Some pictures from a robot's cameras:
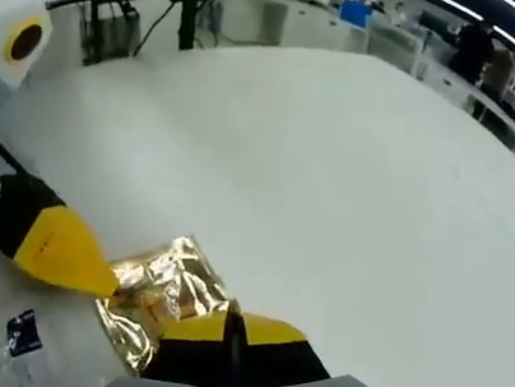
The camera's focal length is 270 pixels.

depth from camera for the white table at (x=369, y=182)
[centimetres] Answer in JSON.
{"answer_cm": 23.5}

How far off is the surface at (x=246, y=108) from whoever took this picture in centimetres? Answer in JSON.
{"answer_cm": 28.7}

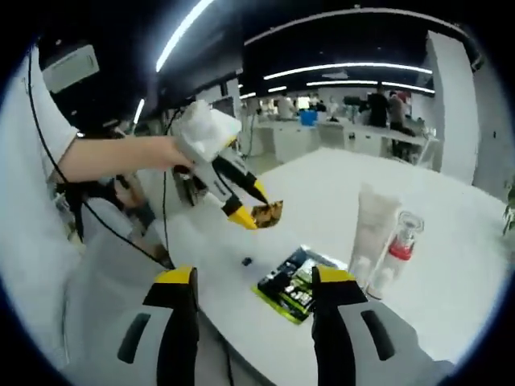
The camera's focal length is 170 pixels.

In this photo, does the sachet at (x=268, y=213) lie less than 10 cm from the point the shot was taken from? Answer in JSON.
{"answer": false}

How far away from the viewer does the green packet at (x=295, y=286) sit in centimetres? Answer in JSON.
{"answer_cm": 27.6}

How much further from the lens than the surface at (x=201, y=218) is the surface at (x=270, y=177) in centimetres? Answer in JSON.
{"answer_cm": 23.0}

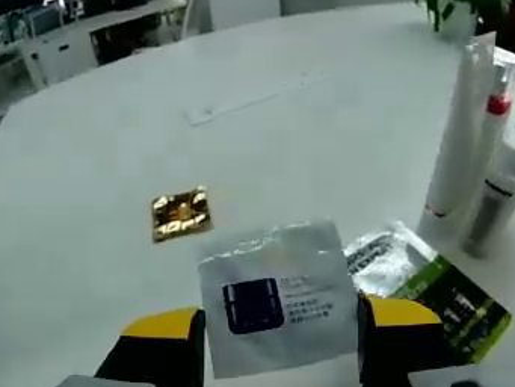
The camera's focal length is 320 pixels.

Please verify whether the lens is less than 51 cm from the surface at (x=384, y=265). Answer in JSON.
{"answer": true}

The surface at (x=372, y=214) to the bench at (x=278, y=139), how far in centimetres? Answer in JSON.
{"answer_cm": 18.0}

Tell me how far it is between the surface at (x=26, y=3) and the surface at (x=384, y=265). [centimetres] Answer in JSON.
{"answer_cm": 527.7}

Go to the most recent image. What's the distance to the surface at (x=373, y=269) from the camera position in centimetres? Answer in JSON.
{"answer_cm": 25.9}

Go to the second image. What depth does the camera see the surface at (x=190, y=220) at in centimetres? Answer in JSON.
{"answer_cm": 54.3}

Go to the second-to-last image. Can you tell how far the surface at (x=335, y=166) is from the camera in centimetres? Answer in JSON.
{"answer_cm": 81.3}

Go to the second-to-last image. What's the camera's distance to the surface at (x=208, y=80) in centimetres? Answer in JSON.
{"answer_cm": 56.6}

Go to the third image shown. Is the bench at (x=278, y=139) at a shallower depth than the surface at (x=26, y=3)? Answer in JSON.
{"answer": true}

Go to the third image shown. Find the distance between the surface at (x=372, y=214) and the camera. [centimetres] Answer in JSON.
{"answer_cm": 31.2}

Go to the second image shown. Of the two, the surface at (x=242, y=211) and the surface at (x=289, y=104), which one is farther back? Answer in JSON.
{"answer": "surface at (x=289, y=104)"}

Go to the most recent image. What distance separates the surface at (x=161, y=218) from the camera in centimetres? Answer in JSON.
{"answer_cm": 34.5}

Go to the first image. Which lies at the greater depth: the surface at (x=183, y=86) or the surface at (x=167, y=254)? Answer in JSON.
{"answer": "surface at (x=183, y=86)"}

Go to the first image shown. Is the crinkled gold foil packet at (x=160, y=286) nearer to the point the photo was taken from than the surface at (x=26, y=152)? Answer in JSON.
{"answer": true}

